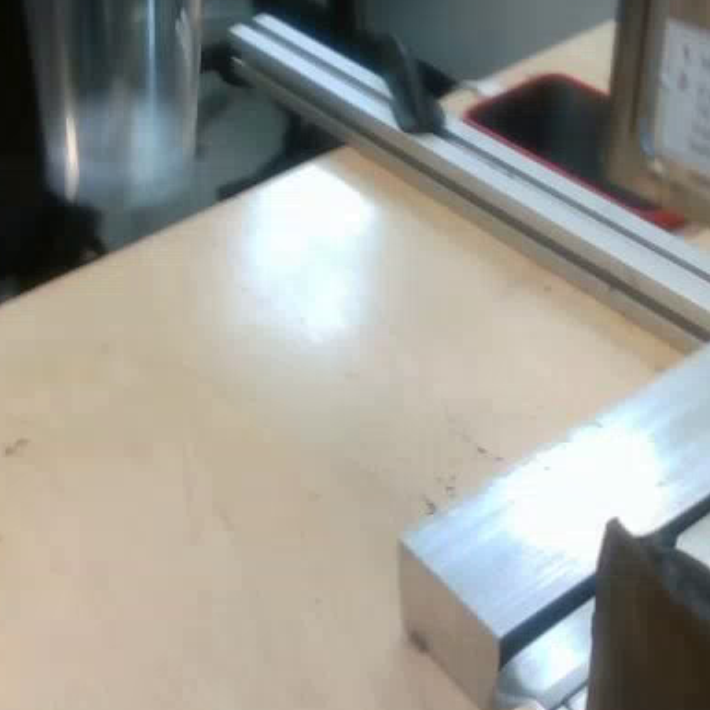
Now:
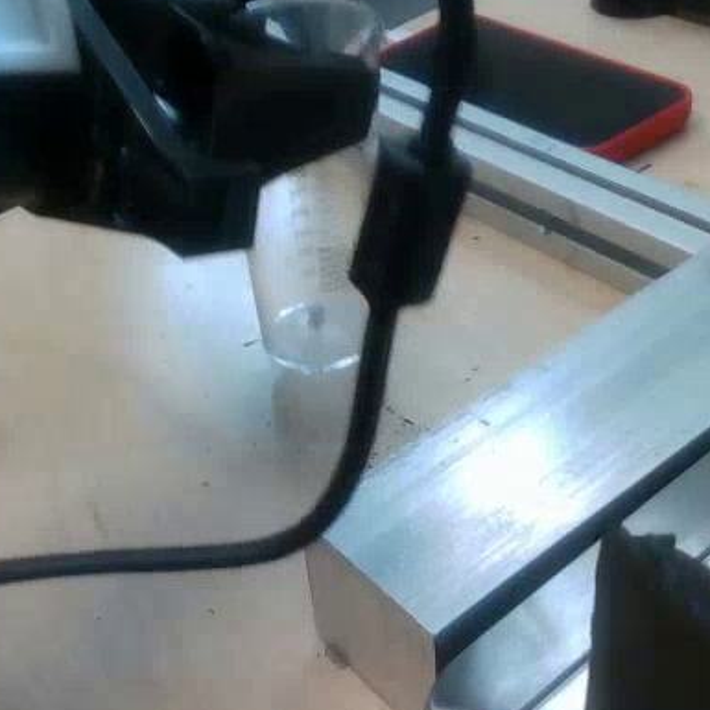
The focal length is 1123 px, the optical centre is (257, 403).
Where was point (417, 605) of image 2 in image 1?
[487, 612]
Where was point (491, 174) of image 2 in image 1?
[564, 235]
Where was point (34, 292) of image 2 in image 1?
[167, 317]
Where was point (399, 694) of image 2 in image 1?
[469, 680]
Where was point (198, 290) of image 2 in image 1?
[308, 324]
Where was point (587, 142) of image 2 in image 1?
[642, 208]
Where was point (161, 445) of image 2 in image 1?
[276, 460]
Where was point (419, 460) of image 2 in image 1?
[493, 496]
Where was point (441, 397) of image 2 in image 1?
[512, 432]
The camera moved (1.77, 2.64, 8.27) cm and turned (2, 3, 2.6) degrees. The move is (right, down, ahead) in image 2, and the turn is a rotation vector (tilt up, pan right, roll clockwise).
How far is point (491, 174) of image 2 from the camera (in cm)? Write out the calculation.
Match in image 1: (564, 235)
Lens distortion: small
With the camera's turn undone = (564, 235) rotated by (-2, -3, -2.6) degrees = (493, 265)
Parallax in y = 265 - 174 = 91 px
Pixels from centre = 265 - 403 = -138 px
Depth = (focal length * move down - pixels from centre * move ahead) / parallax = (1123 * 2.64 - (-138) * 8.27) / 91 = (2964.72 - (-1141.26)) / 91 = 4105.98 / 91 = 45.1 cm
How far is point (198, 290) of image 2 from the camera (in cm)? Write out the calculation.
Match in image 1: (308, 324)
Lens distortion: small
With the camera's turn undone = (308, 324) rotated by (-2, -3, -2.6) degrees = (246, 362)
Parallax in y = 362 - 290 = 72 px
Pixels from centre = 362 - 403 = -41 px
Depth = (focal length * move down - pixels from centre * move ahead) / parallax = (1123 * 2.64 - (-41) * 8.27) / 72 = (2964.72 - (-339.07)) / 72 = 3303.79 / 72 = 45.9 cm
